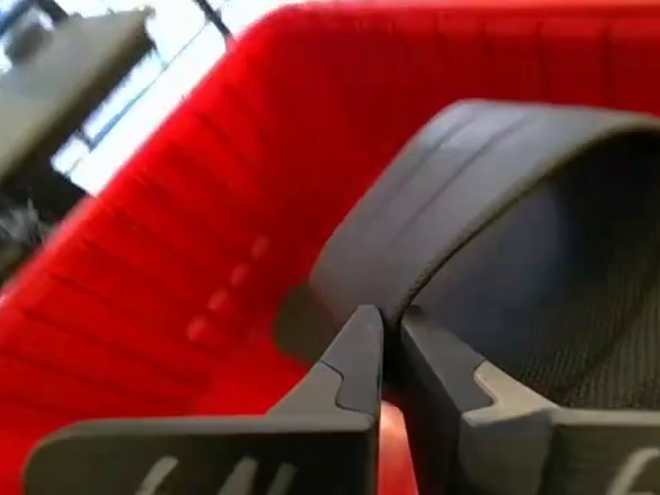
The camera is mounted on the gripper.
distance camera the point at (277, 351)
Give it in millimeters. 436
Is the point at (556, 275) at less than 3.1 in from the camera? Nope
